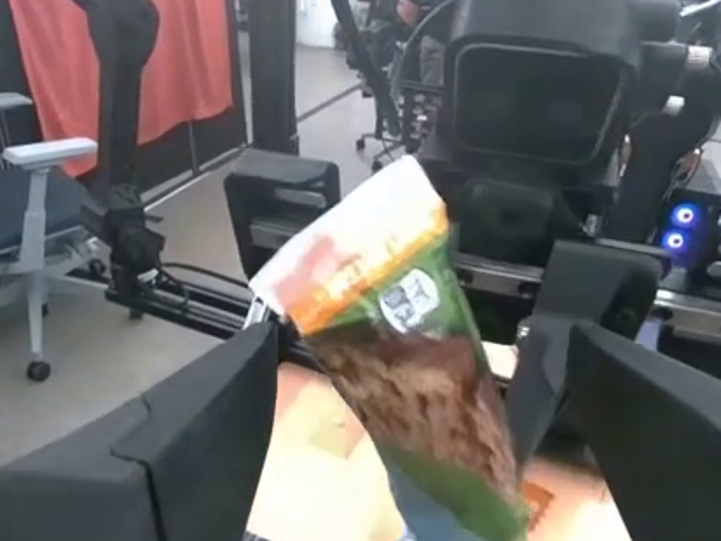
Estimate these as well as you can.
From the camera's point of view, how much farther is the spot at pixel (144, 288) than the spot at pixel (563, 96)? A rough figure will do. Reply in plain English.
Seen from the camera, the spot at pixel (144, 288) lies further off than the spot at pixel (563, 96) by about 25 in.
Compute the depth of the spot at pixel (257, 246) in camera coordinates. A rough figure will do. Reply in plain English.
From where the picture was taken, the spot at pixel (257, 246) is about 8 in away.
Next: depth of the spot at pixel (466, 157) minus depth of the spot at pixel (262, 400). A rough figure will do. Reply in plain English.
Relative to the spot at pixel (262, 400), the spot at pixel (466, 157) is further back by 3 in.
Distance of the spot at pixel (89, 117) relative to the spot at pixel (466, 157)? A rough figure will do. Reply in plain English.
In the real scene, the spot at pixel (466, 157) and the spot at pixel (89, 117) are separated by 103 in, point to point.
